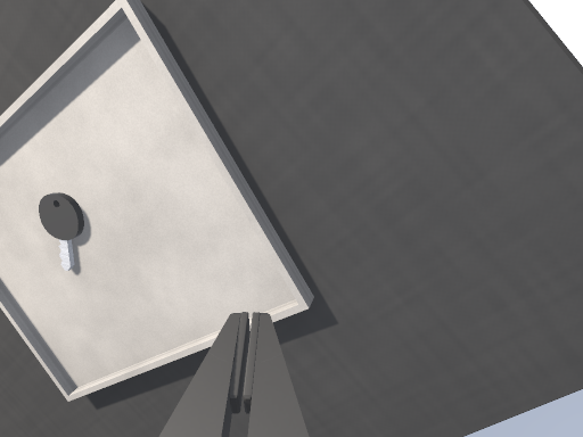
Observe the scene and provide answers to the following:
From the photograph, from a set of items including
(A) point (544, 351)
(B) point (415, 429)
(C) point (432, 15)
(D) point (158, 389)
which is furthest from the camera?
(D) point (158, 389)

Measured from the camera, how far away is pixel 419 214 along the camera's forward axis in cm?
14.8

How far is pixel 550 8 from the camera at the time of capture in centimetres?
61.1

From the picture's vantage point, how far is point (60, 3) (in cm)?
16.4

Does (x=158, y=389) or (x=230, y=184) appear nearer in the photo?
(x=230, y=184)

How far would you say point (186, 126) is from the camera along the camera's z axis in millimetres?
161

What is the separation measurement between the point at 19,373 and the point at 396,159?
284 millimetres

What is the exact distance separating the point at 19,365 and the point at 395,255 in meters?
0.261

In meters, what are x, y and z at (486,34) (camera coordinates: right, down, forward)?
(0.065, -0.062, 0.124)

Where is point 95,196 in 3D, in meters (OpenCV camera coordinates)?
(-0.099, -0.011, 0.186)

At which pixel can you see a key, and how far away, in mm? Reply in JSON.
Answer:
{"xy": [62, 223], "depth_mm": 193}

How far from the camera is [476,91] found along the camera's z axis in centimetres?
13.0

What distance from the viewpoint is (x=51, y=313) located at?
222 mm

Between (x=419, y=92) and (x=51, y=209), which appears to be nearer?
(x=419, y=92)

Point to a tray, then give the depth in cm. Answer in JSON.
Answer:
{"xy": [137, 214], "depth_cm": 18.3}

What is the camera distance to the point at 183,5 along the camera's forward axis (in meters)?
0.149

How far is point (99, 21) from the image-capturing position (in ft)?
0.492

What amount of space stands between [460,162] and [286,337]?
0.370 feet

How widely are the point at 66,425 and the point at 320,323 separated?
0.210 metres
